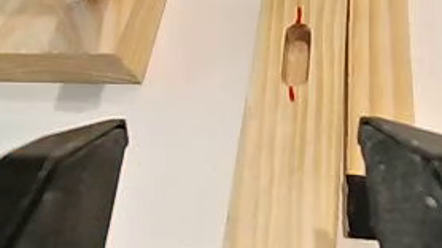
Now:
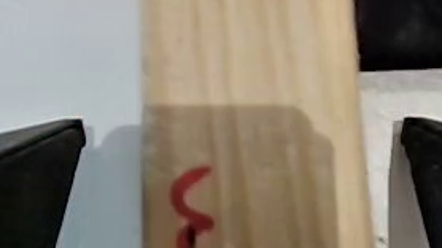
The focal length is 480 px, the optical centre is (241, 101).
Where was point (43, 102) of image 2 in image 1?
[176, 240]
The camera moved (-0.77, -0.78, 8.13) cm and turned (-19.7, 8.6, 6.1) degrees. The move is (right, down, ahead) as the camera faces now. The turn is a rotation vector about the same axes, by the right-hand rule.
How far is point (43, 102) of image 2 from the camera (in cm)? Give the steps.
Same point in image 1: (176, 240)
Lens distortion: small
Without the rotation = (176, 240) rotated by (19.7, -8.6, -6.1) degrees = (111, 83)
Parallax in x = 111 - 43 = 68 px
Pixels from centre = 111 - 241 = -130 px
Depth = (focal length * move right - pixels from centre * move ahead) / parallax = (480 * (-0.77) - (-130) * 8.13) / 68 = (-369.6 - (-1056.9)) / 68 = 687.3 / 68 = 10.1 cm
